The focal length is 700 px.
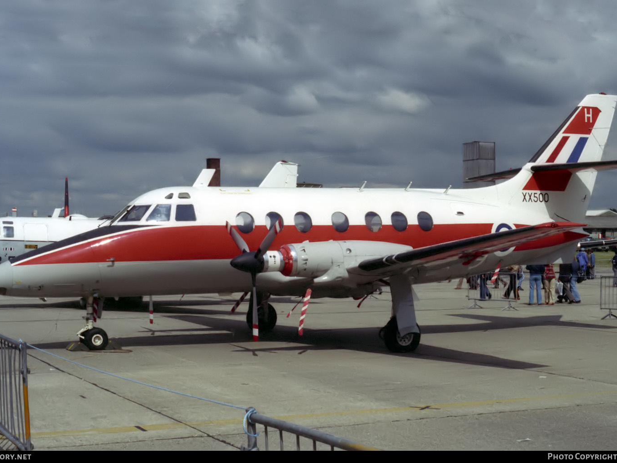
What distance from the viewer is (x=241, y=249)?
1334 centimetres

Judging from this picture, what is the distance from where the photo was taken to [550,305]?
2346 cm

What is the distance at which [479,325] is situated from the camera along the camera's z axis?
59.1 feet

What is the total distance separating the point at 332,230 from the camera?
14586mm

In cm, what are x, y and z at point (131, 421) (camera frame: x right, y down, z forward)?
(-197, 211, 785)

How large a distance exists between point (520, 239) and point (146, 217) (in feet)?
23.1

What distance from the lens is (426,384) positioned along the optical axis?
10.1 meters

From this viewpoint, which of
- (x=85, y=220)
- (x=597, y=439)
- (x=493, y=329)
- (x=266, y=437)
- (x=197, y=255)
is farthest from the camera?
(x=85, y=220)

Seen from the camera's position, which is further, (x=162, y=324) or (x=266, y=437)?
(x=162, y=324)

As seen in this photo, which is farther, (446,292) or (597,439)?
(446,292)

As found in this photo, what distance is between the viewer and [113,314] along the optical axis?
21.2 meters

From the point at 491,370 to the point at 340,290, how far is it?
11.8ft

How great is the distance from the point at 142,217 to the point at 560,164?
32.8 ft

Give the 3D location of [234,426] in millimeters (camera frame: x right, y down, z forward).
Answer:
(-803, 2128, 7689)

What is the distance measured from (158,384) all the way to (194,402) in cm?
140

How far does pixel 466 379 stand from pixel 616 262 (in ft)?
98.6

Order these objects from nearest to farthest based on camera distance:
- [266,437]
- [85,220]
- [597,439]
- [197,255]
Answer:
[266,437] < [597,439] < [197,255] < [85,220]

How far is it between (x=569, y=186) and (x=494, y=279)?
4516 mm

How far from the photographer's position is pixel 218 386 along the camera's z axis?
996cm

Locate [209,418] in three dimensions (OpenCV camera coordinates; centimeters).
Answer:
(-112, 212, 797)

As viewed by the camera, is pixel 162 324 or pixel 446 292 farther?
pixel 446 292

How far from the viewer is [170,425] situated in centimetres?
768

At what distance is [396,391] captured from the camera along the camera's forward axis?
961 centimetres
